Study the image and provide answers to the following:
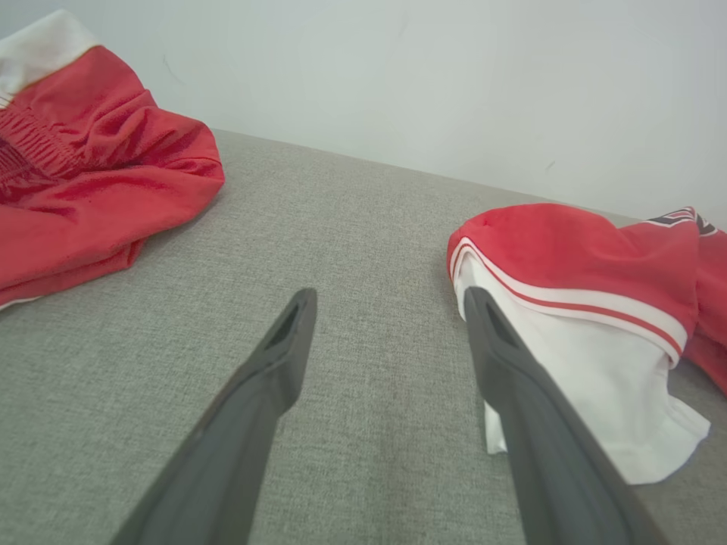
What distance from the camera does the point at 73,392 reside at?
0.16 m

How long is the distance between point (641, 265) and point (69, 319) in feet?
0.98

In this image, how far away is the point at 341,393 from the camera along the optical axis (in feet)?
0.57

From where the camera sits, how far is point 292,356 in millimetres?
87

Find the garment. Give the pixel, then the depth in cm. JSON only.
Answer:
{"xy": [583, 256], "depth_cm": 20.3}

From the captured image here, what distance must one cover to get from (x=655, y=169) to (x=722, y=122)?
10.6 centimetres

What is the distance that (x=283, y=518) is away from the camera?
0.14 meters

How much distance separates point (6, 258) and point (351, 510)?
0.20m

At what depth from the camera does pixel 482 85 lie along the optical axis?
519 mm

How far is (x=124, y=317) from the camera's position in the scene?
19.1 centimetres

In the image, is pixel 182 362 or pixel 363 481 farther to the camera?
pixel 182 362

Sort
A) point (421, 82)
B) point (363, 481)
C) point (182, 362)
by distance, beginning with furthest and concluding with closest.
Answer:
point (421, 82) → point (182, 362) → point (363, 481)

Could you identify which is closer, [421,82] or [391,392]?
[391,392]

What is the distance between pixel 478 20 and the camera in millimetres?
479

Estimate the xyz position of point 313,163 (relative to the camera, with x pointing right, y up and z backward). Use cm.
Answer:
(-5.0, 11.1, -38.1)

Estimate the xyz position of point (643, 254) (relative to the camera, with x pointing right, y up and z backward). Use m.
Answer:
(0.158, 0.010, -0.196)

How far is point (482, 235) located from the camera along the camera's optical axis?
0.23 meters

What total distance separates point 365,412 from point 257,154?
29.7 cm
